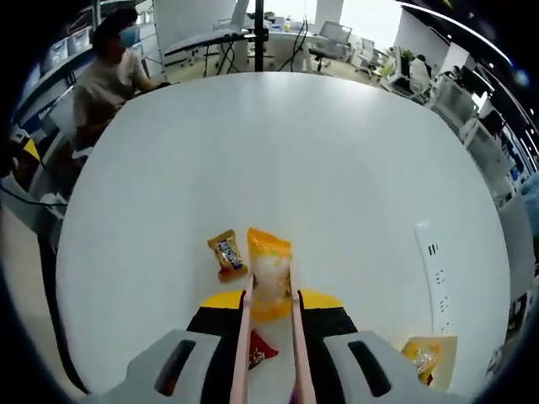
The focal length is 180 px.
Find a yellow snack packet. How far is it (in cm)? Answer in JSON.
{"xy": [270, 252], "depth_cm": 13.7}
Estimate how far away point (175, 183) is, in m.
0.190
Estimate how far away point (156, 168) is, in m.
0.201
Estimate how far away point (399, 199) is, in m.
0.198
